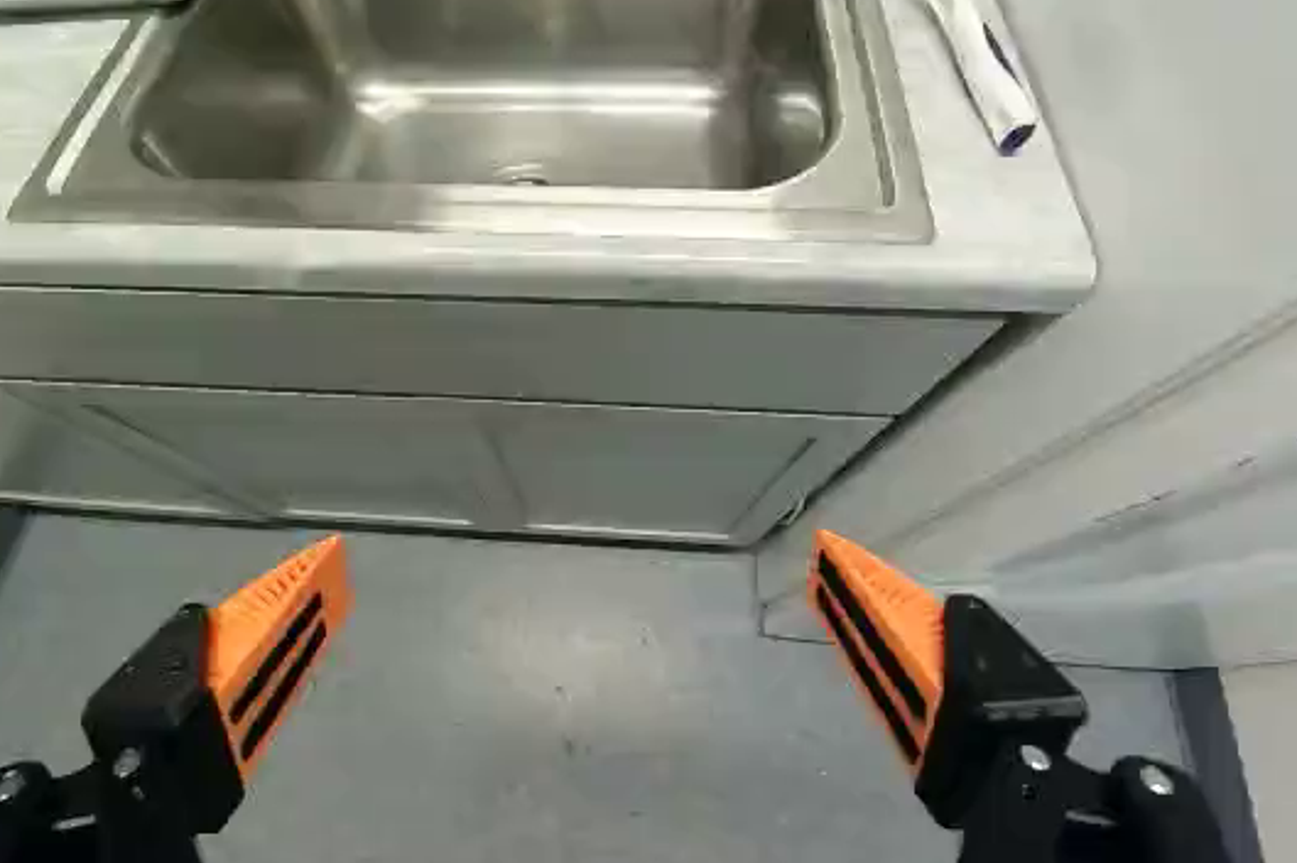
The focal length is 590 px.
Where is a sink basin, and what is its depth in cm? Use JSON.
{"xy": [498, 50], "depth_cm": 70.6}
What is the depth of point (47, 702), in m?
1.045
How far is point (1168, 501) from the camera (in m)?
0.294
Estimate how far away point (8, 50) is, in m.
0.489
